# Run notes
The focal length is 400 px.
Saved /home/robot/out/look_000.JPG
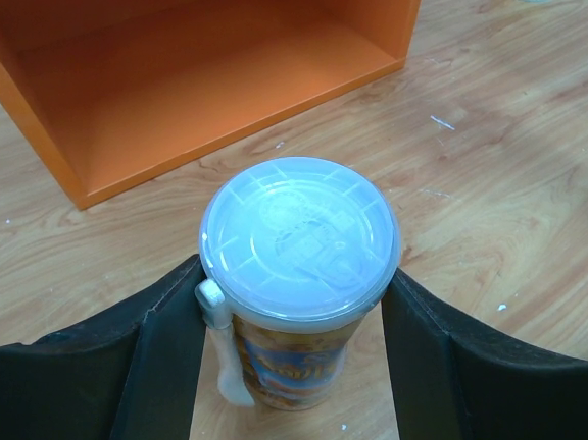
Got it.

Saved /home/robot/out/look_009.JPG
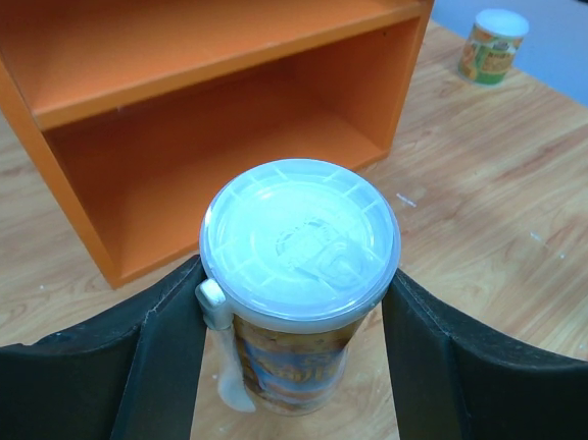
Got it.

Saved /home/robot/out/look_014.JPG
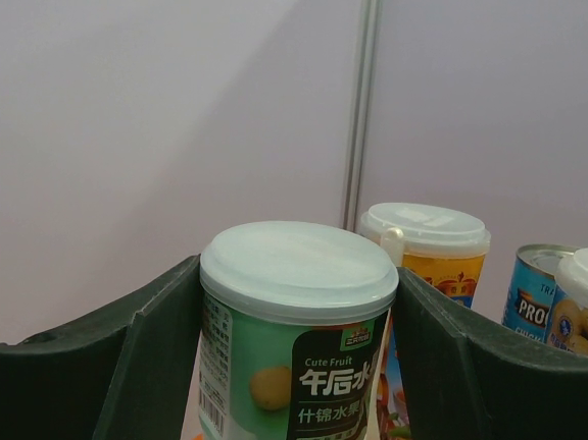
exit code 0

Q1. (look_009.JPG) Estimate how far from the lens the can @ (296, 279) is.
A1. 11.9 cm

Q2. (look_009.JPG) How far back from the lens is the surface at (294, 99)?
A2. 54.4 cm

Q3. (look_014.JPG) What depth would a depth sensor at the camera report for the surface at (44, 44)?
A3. 36.9 cm

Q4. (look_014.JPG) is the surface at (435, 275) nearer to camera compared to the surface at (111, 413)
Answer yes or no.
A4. no

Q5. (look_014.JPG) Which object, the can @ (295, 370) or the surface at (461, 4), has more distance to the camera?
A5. the surface at (461, 4)

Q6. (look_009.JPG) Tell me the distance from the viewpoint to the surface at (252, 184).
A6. 14.0 cm

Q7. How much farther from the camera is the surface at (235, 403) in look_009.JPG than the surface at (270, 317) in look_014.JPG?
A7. 7.5 cm

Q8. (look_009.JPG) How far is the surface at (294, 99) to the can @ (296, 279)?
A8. 46.3 cm

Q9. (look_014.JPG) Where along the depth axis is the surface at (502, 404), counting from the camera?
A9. 6.3 cm

